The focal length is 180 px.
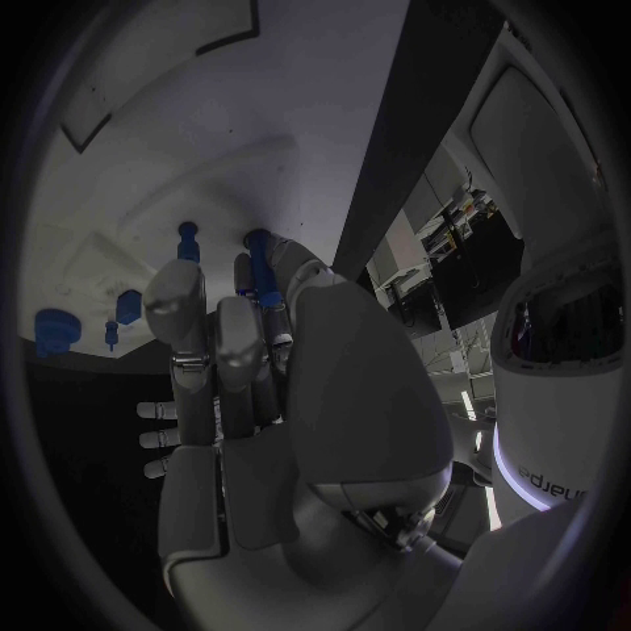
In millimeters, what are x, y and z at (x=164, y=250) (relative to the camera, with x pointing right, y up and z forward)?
(-98, 34, 92)

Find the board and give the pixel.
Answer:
(158, 118)

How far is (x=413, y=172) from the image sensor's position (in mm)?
127

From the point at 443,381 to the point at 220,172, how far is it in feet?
12.336

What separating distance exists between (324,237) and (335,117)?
104mm

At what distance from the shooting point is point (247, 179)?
0.081m

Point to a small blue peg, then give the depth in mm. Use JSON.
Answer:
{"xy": [262, 267], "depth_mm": 119}

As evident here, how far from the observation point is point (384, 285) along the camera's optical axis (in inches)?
55.83

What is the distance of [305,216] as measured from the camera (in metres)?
0.136

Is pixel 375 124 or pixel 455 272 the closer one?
pixel 375 124

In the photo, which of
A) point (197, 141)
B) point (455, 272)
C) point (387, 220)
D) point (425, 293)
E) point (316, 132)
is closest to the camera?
point (197, 141)

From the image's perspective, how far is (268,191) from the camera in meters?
0.094

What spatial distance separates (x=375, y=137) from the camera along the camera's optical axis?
88mm

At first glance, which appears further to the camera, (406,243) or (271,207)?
(406,243)

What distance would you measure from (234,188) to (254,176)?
12 mm

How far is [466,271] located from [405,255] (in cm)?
63.3

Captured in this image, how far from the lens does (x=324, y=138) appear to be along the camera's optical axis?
0.081 m

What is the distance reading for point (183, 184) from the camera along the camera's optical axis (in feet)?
0.215

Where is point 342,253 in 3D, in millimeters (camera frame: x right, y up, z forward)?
(41, 64, 224)
